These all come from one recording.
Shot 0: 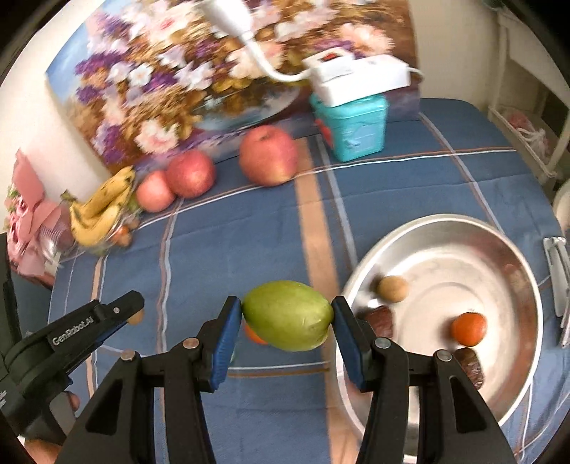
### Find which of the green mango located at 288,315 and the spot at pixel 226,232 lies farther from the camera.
the spot at pixel 226,232

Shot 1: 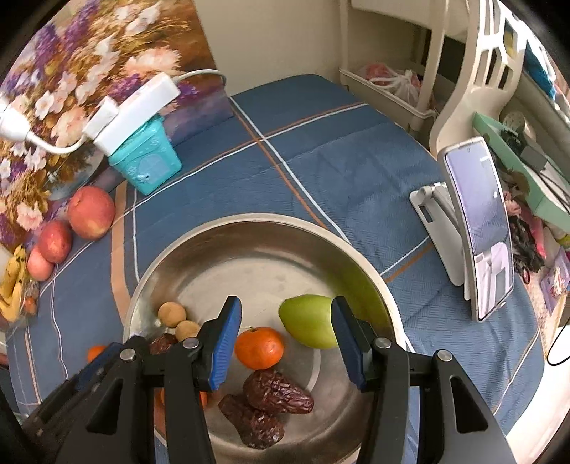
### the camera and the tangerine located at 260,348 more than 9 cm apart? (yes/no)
yes

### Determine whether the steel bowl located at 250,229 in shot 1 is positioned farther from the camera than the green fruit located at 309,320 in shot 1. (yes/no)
yes

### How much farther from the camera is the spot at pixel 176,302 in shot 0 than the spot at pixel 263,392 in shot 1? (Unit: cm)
12.0 cm

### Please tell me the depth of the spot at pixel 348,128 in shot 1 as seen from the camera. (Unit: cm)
25.6 cm

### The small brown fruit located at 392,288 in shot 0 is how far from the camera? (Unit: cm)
16.9 cm

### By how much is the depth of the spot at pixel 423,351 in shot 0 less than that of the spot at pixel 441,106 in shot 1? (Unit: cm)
8.6 cm

